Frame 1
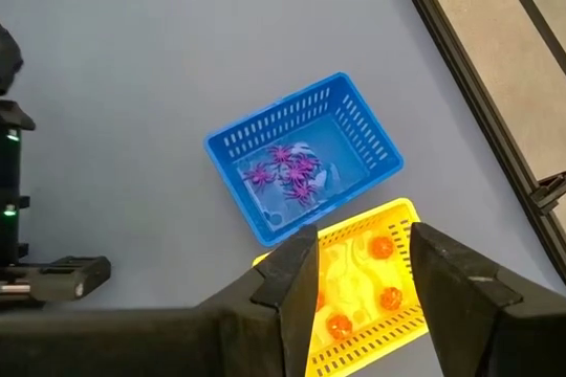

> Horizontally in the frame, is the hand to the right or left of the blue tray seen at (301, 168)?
Right.
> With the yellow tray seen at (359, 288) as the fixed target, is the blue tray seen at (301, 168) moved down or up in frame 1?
Down.
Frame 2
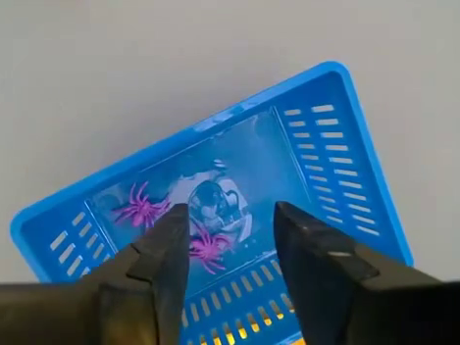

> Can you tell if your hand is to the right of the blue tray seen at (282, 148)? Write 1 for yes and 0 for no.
0
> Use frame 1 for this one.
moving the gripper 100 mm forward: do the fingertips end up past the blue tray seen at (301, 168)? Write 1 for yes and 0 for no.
0
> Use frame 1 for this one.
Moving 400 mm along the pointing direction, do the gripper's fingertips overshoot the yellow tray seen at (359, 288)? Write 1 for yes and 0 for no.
1
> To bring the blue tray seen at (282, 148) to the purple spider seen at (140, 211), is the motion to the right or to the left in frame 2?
Left.
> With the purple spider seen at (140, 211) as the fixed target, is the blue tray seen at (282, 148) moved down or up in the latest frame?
Down.
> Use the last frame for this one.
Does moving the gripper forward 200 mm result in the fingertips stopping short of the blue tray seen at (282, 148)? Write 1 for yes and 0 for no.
0
